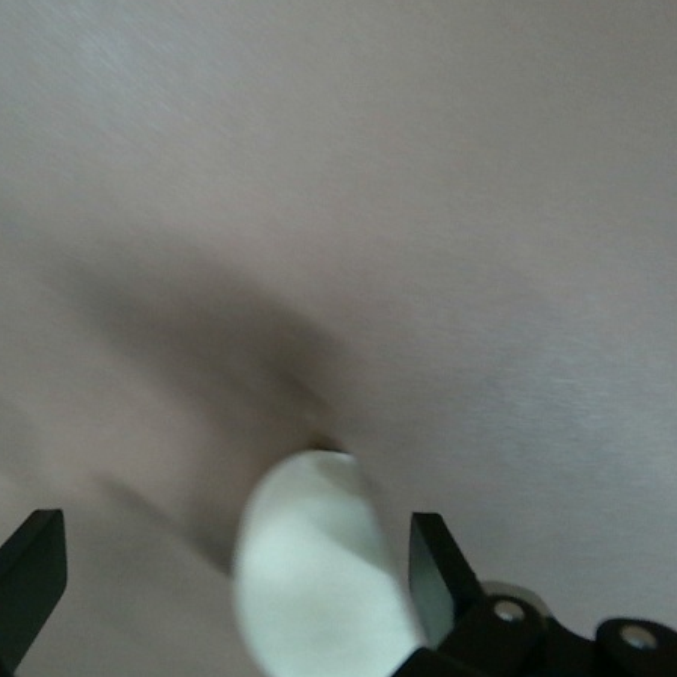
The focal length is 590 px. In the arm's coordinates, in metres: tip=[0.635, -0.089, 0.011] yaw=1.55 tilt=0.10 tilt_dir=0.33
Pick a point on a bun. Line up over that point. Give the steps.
Bun: at (318, 568)
Going straight down, the gripper lands at: (236, 546)
Offset right in the image ≈ 0.021 m
Offset up in the image ≈ 0.003 m
Image right, in the arm's axes = (cos(yaw), sin(yaw)) = (cos(1.55), sin(1.55)) = (0.021, 1.000)
Image up, in the arm's axes = (-sin(yaw), cos(yaw)) = (-1.000, 0.021)
Move = offset right * image right + offset up * image up = 0.021 * (0.021, 1.000) + 0.003 * (-1.000, 0.021) = (-0.003, 0.021) m
Target = tip + move = (0.635, -0.089) + (-0.003, 0.021) = (0.632, -0.068) m
Length of the move = sqrt((-0.003)^2 + 0.021^2) = 0.021 m
Lined up before moving (within 0.02 m)? 0.021 >= 0.02, so no
